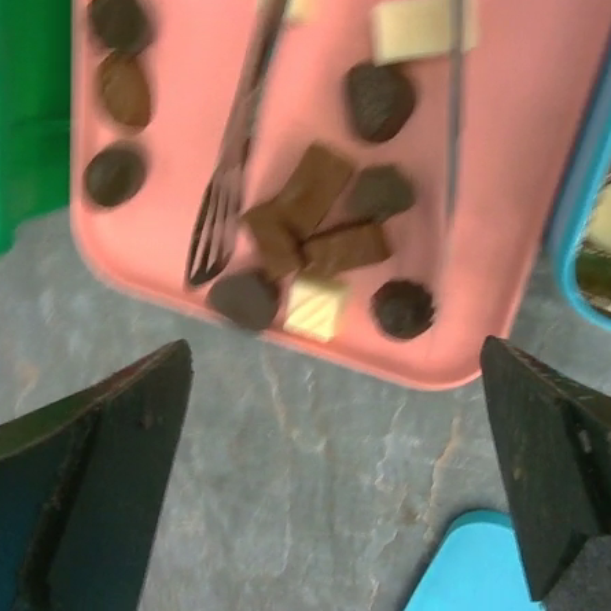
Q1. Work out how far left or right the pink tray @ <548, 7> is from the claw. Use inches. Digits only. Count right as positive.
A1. +3

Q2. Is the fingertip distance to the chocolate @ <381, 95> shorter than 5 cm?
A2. Nope

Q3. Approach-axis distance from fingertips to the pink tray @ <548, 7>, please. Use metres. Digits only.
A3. 0.12

